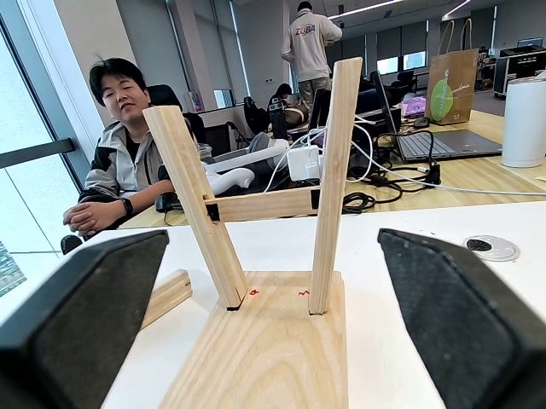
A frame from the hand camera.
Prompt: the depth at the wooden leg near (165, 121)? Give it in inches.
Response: 9.3

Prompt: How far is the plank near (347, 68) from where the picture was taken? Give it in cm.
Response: 18.4

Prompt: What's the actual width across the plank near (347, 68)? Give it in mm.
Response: 19

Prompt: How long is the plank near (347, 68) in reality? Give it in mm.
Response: 214

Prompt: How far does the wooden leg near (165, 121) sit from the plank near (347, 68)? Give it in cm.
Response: 16.0

